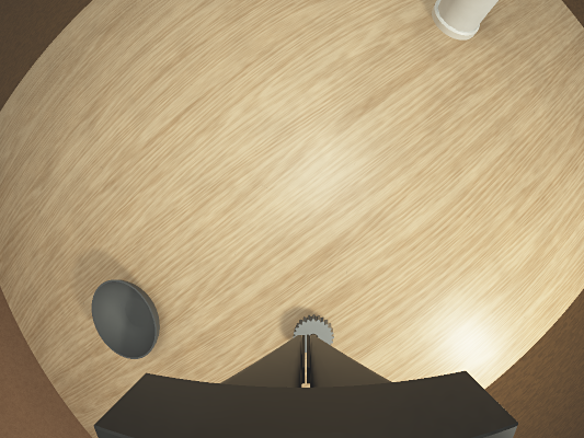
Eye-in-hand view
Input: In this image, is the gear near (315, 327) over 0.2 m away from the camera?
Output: Yes.
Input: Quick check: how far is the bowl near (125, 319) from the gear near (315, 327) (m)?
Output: Around 0.335 m.
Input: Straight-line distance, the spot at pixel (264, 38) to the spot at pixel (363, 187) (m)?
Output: Around 0.295 m.
